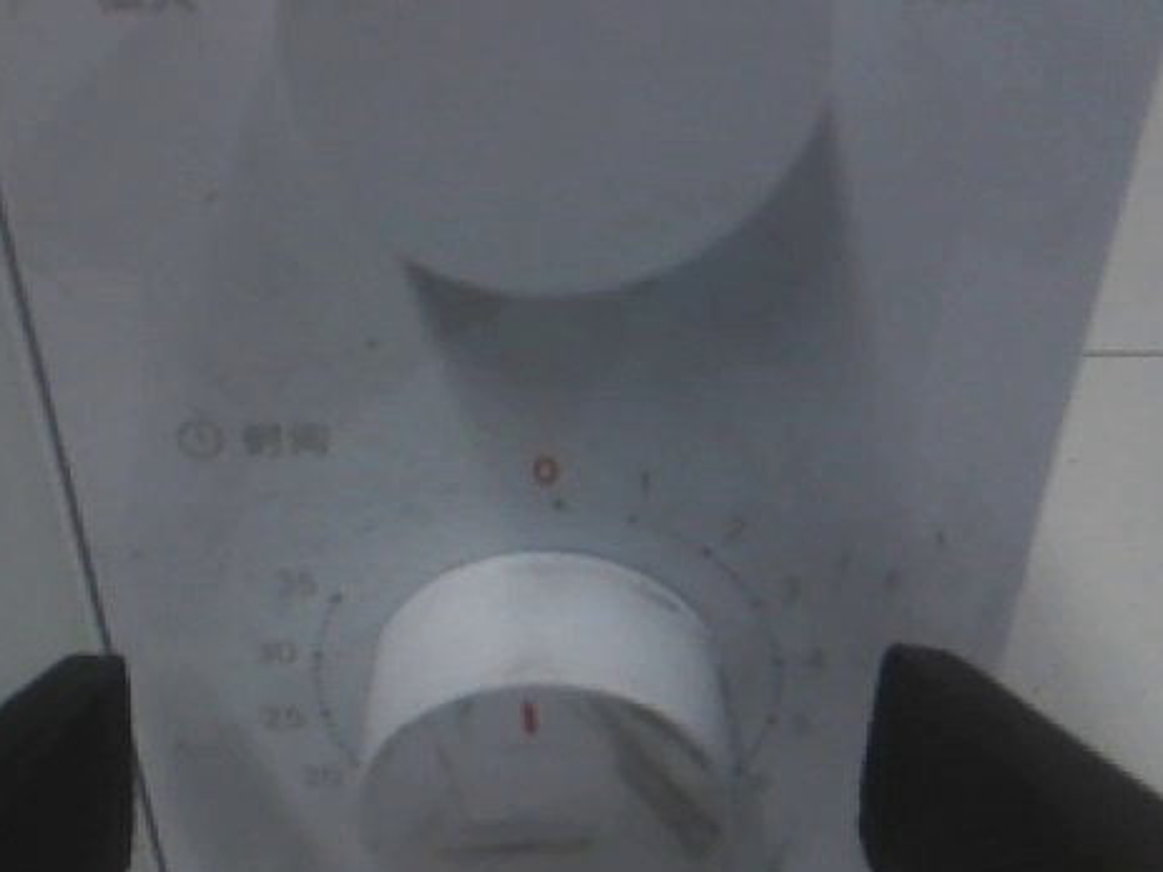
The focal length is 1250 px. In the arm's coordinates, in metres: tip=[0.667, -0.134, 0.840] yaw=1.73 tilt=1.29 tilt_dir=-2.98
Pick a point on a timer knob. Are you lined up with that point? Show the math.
Timer knob: pixel (538, 740)
Where the gripper would land, going straight down: (500, 738)
Error right in the picture: about 0.003 m
Error up in the picture: about -0.004 m
Picture right, in the arm's axes = (cos(yaw), sin(yaw)) = (cos(1.73), sin(1.73)) = (-0.159, 0.987)
Picture up, in the arm's axes = (-sin(yaw), cos(yaw)) = (-0.987, -0.159)
Move = error right * picture right + error up * picture up = 0.003 * (-0.159, 0.987) + (-0.004) * (-0.987, -0.159) = (0.003, 0.004) m
Goal = tip + move = (0.667, -0.134) + (0.003, 0.004) = (0.670, -0.130) m
Length of the move = sqrt(0.003^2 + 0.004^2) = 0.005 m
Lined up (within 0.02 m)? 0.005 < 0.02, so yes
